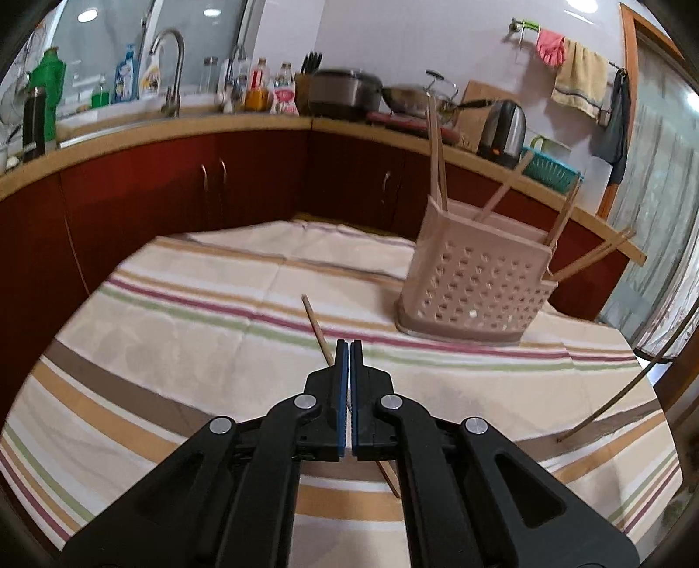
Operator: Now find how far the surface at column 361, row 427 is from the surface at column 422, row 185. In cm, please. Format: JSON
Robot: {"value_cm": 73.7}
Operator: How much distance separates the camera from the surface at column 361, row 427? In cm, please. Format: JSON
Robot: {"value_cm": 7.0}
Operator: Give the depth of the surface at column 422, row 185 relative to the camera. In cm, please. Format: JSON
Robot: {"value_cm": 70.6}
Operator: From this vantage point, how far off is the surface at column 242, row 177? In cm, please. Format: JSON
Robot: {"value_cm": 68.1}
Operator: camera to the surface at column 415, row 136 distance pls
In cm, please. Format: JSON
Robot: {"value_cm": 69.4}
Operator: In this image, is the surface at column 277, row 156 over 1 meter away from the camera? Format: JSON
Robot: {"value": false}
